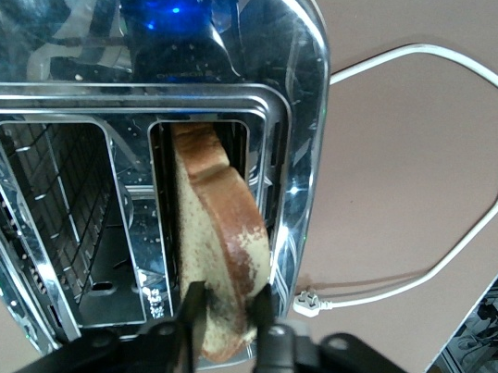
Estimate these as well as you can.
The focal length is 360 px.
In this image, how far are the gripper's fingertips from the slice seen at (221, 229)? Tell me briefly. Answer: Measured at the fingertips, my distance to the slice seen at (221, 229) is 5.4cm.
